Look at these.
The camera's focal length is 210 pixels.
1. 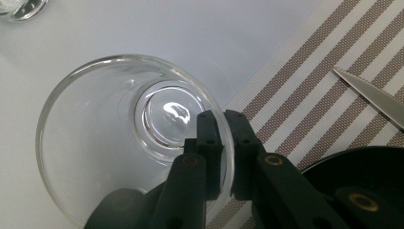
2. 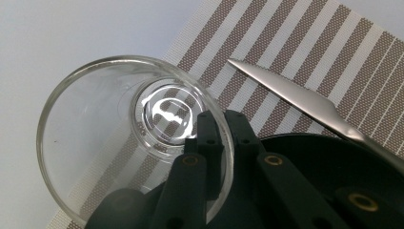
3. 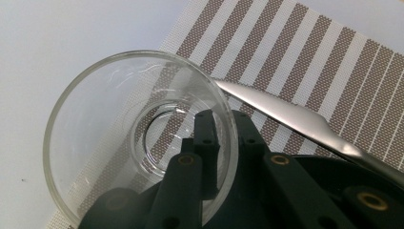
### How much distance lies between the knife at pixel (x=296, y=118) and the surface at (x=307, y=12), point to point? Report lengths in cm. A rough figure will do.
10

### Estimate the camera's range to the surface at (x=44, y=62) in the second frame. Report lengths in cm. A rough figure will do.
18

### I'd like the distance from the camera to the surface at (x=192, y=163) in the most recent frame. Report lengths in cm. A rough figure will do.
7

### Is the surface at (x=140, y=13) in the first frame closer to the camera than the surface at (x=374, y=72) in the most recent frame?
no

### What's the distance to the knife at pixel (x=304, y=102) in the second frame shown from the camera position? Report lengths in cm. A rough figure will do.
18

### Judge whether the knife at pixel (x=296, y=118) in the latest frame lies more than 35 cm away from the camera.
no

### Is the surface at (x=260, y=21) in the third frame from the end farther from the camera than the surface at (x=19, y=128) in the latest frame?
yes

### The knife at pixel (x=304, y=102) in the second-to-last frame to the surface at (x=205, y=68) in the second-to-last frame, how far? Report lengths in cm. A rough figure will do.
9

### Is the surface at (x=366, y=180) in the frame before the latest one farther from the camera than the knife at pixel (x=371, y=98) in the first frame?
no

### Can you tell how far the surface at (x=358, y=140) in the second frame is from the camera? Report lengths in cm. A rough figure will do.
17

